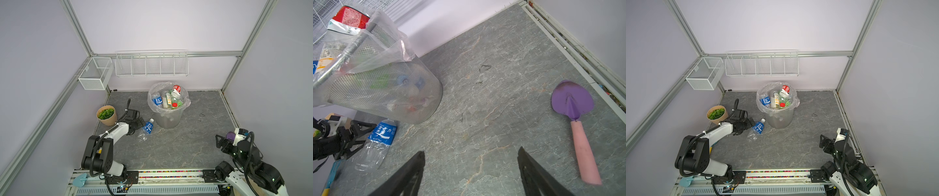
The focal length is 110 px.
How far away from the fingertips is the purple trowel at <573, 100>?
27.6 cm
